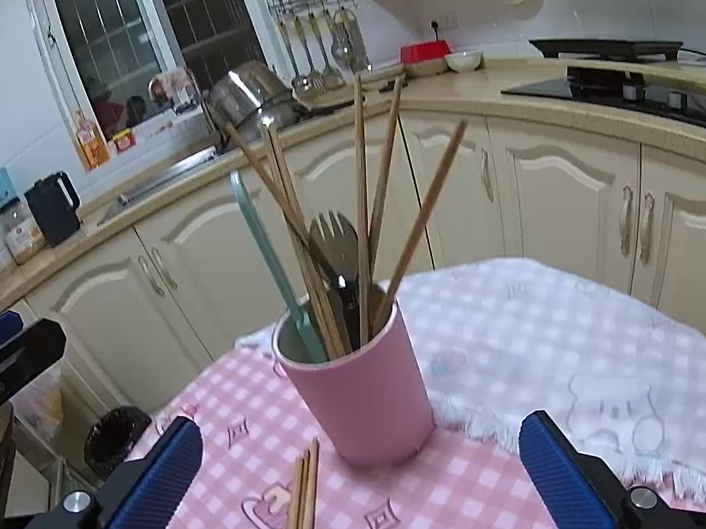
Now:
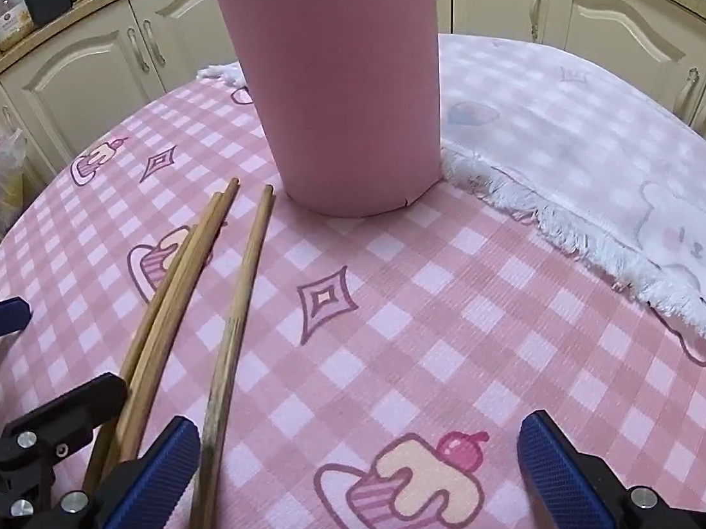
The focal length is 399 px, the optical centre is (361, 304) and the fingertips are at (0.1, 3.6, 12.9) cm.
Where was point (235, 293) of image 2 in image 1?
[327, 525]
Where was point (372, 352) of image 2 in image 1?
out of view
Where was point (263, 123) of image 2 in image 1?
[321, 426]
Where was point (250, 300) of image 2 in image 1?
[337, 527]
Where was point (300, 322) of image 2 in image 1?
out of view
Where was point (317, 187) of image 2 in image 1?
[362, 455]
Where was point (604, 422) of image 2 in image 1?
out of view
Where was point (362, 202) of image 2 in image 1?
[389, 456]
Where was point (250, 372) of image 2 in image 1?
out of view
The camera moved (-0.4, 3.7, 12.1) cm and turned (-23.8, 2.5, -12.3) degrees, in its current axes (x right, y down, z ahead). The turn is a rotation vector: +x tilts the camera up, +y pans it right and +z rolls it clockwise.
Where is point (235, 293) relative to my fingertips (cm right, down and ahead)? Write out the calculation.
In image 1: (327, 525)
Lens distortion: too large to triangulate
Depth ~ 15.7 cm
Right of the camera ~ -5.2 cm
Down from the camera ~ -0.5 cm
Offset = (right, down, depth) - fingertips = (-5.2, -0.5, 15.7) - (0.1, 3.6, 12.9) = (-5.3, -4.1, 2.8) cm
Between the fingers? no
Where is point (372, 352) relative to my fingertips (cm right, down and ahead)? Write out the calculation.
In image 1: out of view, so can't triangulate
Depth ~ 13.9 cm
Right of the camera = (x - centre x) * depth / focal length = (372 - 361) * 13.9 / 399 = 0.4 cm
Down from the camera = (y - centre y) * depth / focal length = (352 - 304) * 13.9 / 399 = 1.7 cm
Offset = (right, down, depth) - fingertips = (0.4, 1.7, 13.9) - (0.1, 3.6, 12.9) = (0.3, -1.9, 1.0) cm
Between the fingers? maybe
